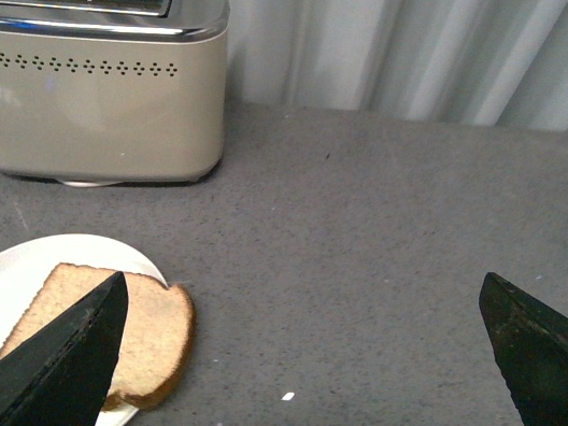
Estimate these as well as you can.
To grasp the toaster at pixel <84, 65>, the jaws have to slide left.
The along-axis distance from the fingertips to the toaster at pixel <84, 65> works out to 27.7 centimetres.
